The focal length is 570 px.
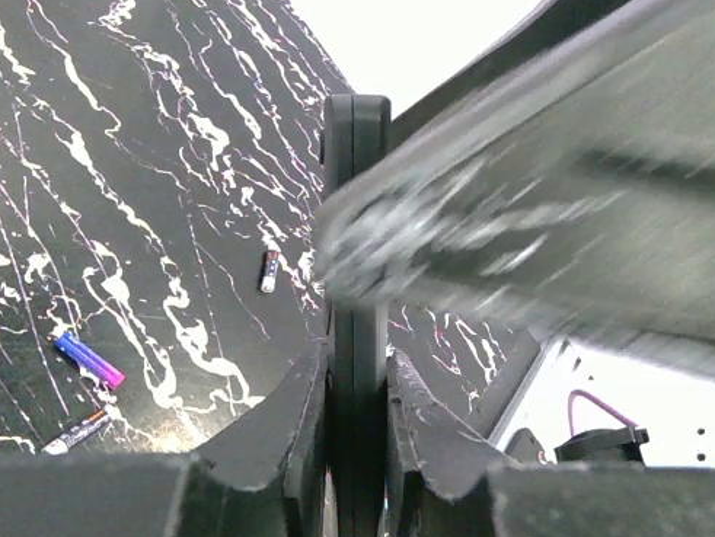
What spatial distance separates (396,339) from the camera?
53.1 cm

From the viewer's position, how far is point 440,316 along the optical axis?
0.60 meters

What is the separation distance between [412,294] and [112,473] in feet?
0.17

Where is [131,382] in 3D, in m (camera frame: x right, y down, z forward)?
(-0.139, 0.070, 0.347)

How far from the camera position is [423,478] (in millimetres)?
69

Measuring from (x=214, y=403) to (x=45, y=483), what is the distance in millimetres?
360

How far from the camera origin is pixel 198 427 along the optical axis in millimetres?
361

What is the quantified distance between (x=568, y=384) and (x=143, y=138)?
561 millimetres

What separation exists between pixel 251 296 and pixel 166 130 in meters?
0.16

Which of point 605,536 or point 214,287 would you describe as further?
point 214,287

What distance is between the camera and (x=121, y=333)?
359mm

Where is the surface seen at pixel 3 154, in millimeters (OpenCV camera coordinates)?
(-227, -73, 366)

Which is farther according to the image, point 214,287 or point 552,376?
point 552,376

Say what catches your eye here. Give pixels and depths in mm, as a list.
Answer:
- remote control (357, 137): 103 mm
- black marbled tabletop (26, 112): 392 mm
- batteries (88, 360): 329 mm

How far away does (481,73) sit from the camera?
145mm

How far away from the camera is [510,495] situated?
0.04m

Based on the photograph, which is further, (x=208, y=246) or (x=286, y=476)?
(x=208, y=246)

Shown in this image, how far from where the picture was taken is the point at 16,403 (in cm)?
30.0
